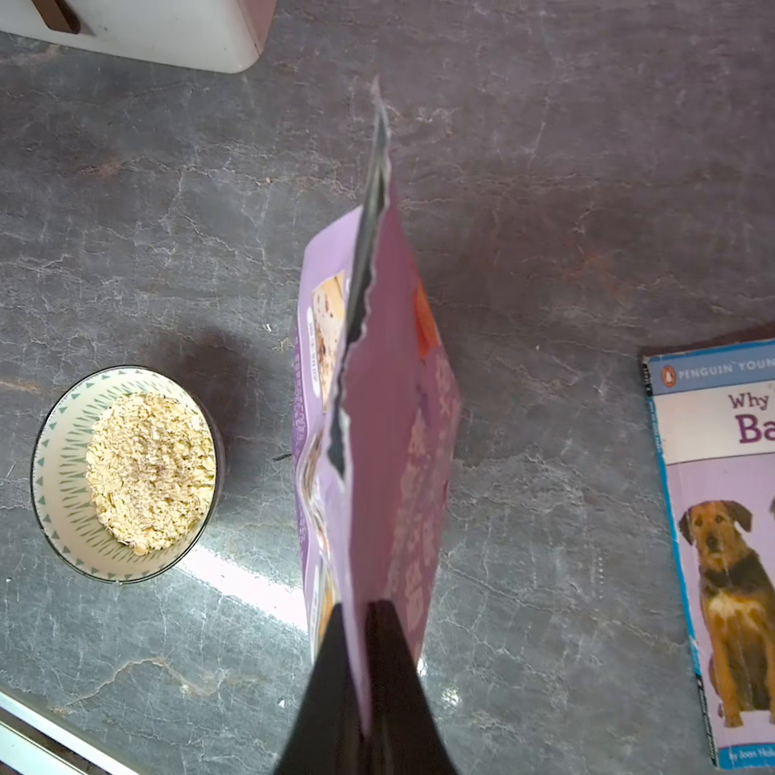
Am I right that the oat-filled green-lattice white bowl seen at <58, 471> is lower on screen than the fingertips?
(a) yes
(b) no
(b)

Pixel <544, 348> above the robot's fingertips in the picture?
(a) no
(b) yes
(b)

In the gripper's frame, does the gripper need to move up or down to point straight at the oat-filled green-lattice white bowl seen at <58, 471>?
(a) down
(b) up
(a)

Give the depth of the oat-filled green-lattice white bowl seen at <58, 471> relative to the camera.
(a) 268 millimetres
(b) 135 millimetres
(a)

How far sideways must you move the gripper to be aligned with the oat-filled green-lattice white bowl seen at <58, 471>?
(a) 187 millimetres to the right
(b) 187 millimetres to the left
(b)

